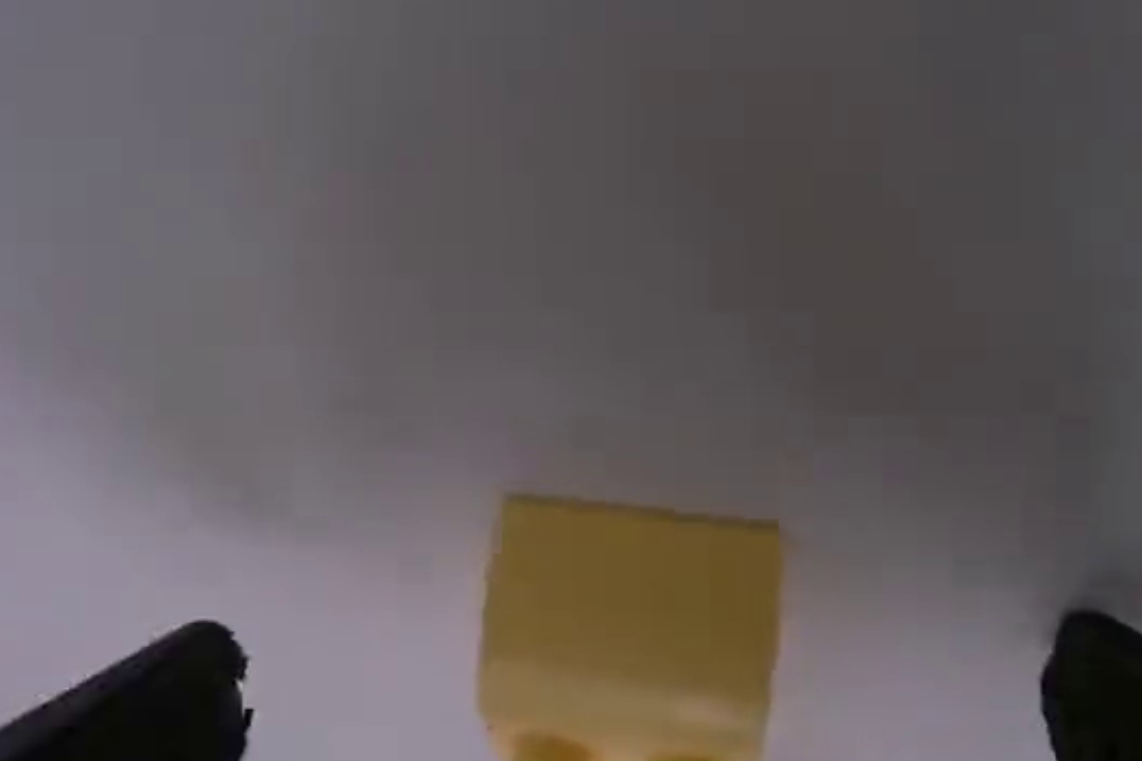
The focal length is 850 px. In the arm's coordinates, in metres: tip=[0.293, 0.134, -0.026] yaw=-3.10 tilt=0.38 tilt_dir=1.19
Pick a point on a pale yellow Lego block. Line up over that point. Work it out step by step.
Pale yellow Lego block: pixel (630, 617)
Spot straight below the gripper: (649, 666)
Gap right in the image: about -0.003 m
Gap up in the image: about 0.007 m
Image right, in the arm's axes = (cos(yaw), sin(yaw)) = (cos(-3.10), sin(-3.10)) = (-0.999, -0.042)
Image up, in the arm's axes = (-sin(yaw), cos(yaw)) = (0.042, -0.999)
Move = gap right * image right + gap up * image up = -0.003 * (-0.999, -0.042) + 0.007 * (0.042, -0.999) = (0.003, -0.007) m
Goal = tip + move = (0.293, 0.134) + (0.003, -0.007) = (0.296, 0.127) m
Length of the move = sqrt(0.003^2 + (-0.007)^2) = 0.008 m
Lined up already (within 0.02 m)? 0.008 < 0.02, so yes
